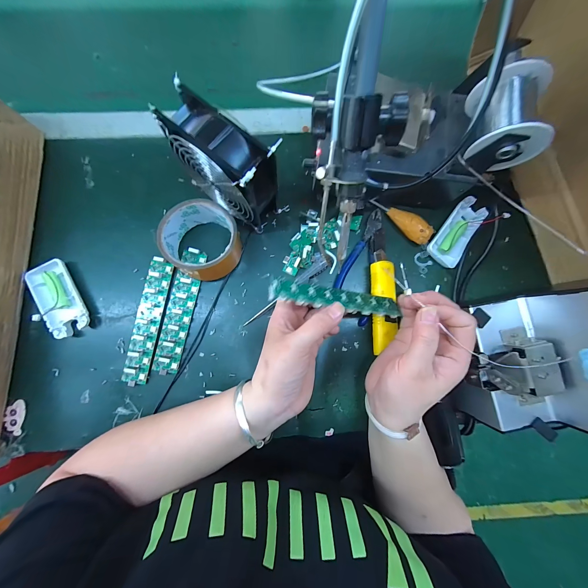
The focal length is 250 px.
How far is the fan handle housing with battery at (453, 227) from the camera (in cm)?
33.7
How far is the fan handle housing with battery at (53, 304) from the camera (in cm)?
31.5
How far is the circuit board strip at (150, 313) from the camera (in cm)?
32.0
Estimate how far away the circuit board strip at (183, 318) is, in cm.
32.2
